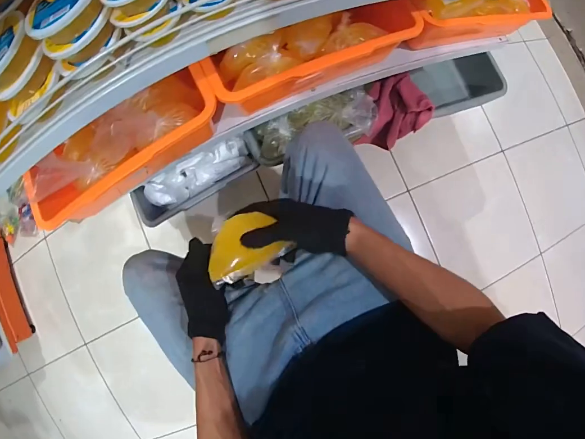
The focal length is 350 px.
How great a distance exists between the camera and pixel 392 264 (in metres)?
0.390

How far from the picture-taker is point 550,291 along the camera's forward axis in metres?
0.984

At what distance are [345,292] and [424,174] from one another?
0.712 metres

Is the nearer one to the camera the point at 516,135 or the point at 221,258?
the point at 221,258

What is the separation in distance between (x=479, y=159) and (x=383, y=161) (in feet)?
1.120

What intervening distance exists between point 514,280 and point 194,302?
1.038 meters

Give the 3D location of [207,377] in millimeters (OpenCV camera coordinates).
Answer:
(-117, 201, 409)

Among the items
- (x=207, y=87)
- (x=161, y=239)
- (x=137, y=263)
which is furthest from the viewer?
(x=161, y=239)

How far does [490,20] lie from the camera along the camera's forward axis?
0.441 metres

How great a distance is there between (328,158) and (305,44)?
179mm

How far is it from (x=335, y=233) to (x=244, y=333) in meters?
0.188

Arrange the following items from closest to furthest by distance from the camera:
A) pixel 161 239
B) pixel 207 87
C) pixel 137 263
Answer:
pixel 207 87 → pixel 137 263 → pixel 161 239

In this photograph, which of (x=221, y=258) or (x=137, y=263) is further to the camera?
(x=137, y=263)

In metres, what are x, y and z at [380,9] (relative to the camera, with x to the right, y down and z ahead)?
(0.115, -0.312, 0.428)

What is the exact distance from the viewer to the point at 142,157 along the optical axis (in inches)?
16.13

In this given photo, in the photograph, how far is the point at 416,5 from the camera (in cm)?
42.0

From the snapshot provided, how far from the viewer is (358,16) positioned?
1.442ft

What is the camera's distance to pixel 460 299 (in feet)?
1.153

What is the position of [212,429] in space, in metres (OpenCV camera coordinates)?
(-0.114, 0.263, 0.377)

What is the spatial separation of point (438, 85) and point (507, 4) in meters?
0.447

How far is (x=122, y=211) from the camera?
995 mm

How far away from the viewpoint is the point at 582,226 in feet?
3.314
